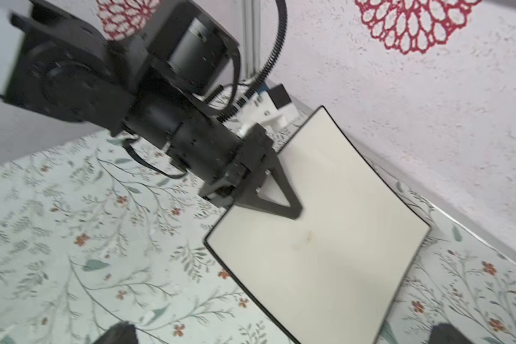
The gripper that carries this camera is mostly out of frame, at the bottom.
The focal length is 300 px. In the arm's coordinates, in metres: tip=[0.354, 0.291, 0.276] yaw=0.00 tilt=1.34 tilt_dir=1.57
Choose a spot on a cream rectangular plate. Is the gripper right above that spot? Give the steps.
Cream rectangular plate: at (319, 268)
Going straight down, the gripper lands: below the picture
Gap right in the picture: about 0.048 m
Gap up in the picture: about 0.153 m
Picture right, in the arm's axes = (cos(yaw), sin(yaw)) = (cos(0.00), sin(0.00)) = (1.000, 0.000)
Picture up, in the arm's axes = (-sin(yaw), cos(yaw)) = (0.000, 1.000)
Move = gap right * picture right + gap up * picture up = 0.048 * (1.000, 0.000) + 0.153 * (0.000, 1.000) = (0.048, 0.153) m
New position = tip + move = (0.354, 0.291) + (0.048, 0.153) = (0.402, 0.444) m
Distance to move = sqrt(0.048^2 + 0.153^2) = 0.160 m
Lined up (within 0.02 m)? 0.160 >= 0.02, so no
